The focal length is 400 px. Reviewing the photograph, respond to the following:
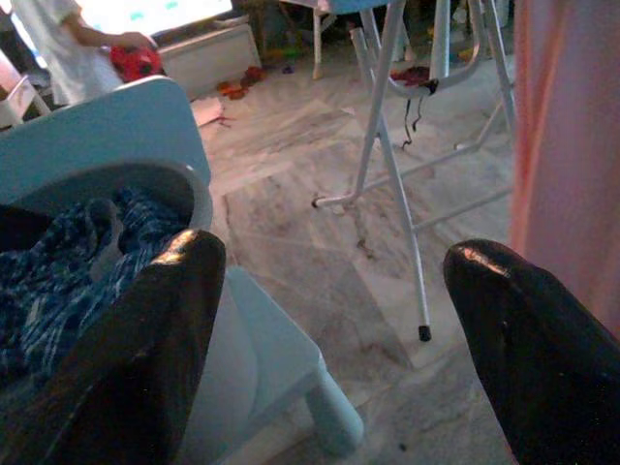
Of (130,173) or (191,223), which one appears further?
(130,173)

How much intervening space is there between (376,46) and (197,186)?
576mm

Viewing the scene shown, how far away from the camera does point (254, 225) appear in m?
1.27

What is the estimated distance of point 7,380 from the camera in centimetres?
22.1

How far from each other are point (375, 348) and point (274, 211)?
606mm

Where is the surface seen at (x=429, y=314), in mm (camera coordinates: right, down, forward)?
(270, 190, 899)

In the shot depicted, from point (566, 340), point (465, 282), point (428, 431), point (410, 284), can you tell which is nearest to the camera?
point (566, 340)

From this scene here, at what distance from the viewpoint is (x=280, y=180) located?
143.7cm

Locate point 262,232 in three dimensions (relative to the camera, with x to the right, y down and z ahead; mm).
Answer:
(-159, 3, 1232)

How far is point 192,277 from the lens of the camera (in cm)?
7.6

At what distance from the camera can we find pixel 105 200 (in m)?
0.43

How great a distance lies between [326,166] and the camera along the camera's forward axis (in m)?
1.45

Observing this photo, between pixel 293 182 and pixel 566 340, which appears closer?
pixel 566 340

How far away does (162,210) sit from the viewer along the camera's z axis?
0.42 meters

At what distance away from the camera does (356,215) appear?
1.20 metres

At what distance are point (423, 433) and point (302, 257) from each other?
1.798ft

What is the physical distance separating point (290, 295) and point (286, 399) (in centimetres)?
48.1

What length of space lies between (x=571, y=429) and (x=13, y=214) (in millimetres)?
555

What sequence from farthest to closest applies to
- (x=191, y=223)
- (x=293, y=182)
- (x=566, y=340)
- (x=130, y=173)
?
(x=293, y=182), (x=130, y=173), (x=191, y=223), (x=566, y=340)

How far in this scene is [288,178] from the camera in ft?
4.70

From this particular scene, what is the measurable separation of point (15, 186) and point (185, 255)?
53.1 cm

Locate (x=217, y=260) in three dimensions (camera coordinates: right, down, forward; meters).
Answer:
(-0.023, 0.007, 0.095)

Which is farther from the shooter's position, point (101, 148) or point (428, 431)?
point (428, 431)
